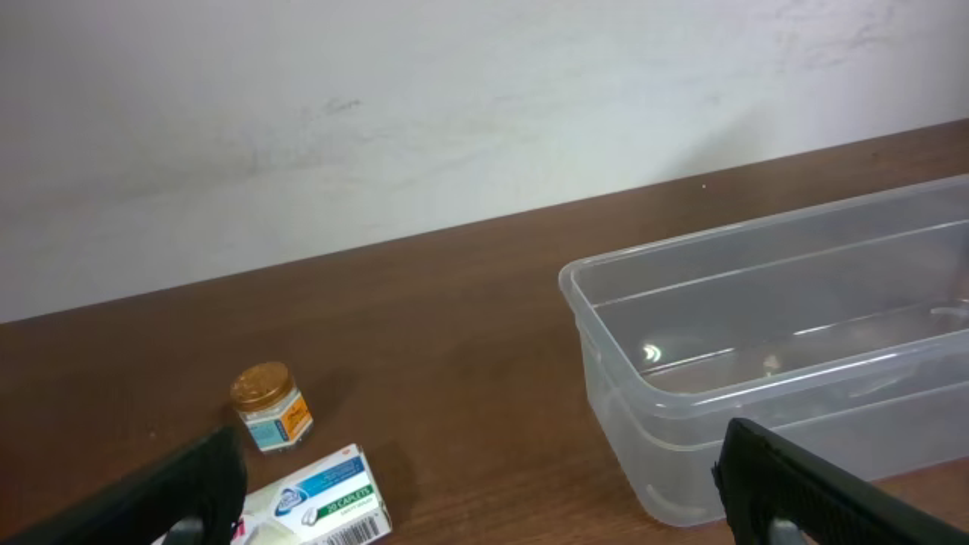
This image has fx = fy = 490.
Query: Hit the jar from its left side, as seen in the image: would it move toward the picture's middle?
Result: yes
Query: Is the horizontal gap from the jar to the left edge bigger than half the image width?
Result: no
